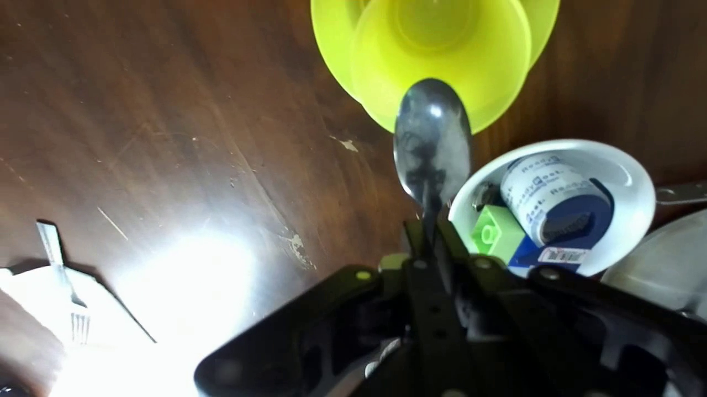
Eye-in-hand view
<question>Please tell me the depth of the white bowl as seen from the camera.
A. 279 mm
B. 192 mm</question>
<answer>A</answer>
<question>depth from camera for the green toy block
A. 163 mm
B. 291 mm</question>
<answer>B</answer>
